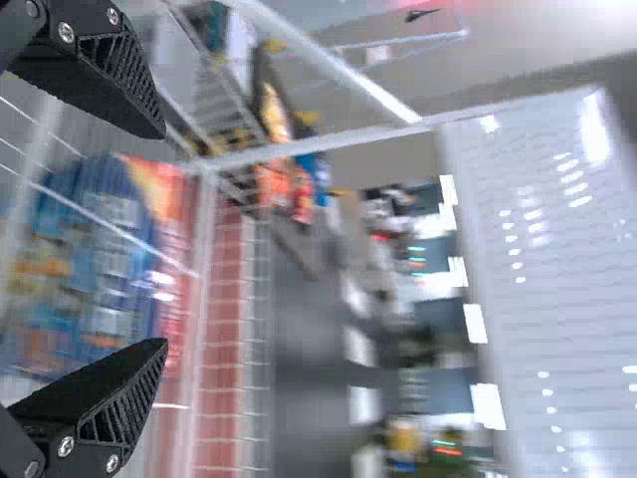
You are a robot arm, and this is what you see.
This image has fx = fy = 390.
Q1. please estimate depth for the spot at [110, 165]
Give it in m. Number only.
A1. 0.471

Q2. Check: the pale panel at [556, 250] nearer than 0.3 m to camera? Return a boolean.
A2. False

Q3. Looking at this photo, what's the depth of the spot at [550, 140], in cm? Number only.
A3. 46.5

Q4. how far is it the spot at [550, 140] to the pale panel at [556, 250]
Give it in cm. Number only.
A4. 14.0

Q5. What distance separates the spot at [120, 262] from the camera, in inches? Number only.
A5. 17.7

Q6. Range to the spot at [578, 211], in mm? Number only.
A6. 425

